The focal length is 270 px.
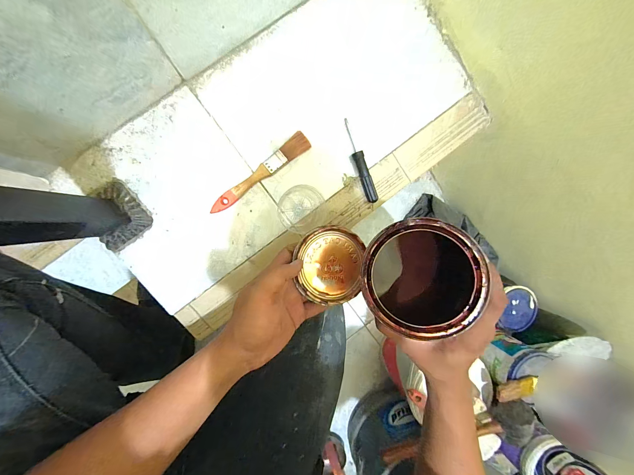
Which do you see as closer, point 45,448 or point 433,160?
point 45,448

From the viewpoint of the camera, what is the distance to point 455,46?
430 millimetres

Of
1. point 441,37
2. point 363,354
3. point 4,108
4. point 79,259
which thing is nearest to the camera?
point 4,108

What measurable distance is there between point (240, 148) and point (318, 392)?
1.385 ft

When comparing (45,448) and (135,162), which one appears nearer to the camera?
(45,448)

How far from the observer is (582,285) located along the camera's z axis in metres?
0.560

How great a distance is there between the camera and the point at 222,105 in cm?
38.9

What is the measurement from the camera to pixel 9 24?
19.7cm

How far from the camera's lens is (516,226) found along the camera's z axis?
23.50 inches

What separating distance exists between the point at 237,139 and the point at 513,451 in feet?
2.638

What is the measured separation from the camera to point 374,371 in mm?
762

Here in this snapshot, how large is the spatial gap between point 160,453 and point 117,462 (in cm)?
3.3

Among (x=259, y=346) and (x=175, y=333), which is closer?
(x=259, y=346)

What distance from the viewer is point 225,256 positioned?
1.359 ft

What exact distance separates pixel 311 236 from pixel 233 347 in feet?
0.505

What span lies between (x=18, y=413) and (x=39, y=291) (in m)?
0.110

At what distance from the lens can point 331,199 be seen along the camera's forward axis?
42.7 centimetres

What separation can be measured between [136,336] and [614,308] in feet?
2.938

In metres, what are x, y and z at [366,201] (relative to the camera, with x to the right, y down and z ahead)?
(0.081, -0.059, 0.435)

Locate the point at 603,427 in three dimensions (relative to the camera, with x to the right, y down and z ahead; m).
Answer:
(0.714, 0.475, 0.666)

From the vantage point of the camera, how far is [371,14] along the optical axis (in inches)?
16.43

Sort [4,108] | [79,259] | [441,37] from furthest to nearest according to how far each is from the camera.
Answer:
[79,259], [441,37], [4,108]

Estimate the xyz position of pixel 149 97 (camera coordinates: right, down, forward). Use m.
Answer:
(-0.225, -0.188, 0.360)
